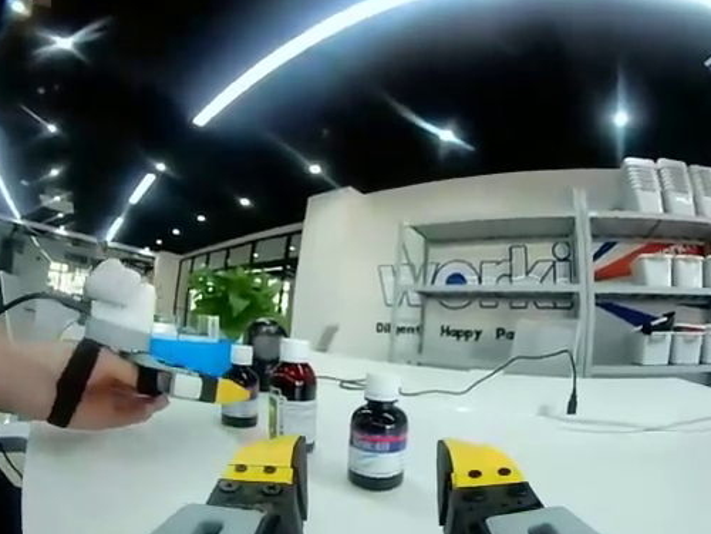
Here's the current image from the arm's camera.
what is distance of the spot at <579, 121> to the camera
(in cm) 199.9 centimetres
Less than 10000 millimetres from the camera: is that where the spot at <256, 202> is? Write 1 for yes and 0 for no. 1
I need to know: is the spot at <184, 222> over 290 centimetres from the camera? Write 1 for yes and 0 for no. 1
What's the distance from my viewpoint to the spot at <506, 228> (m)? 2.345 metres
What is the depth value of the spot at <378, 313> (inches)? 124.0 inches
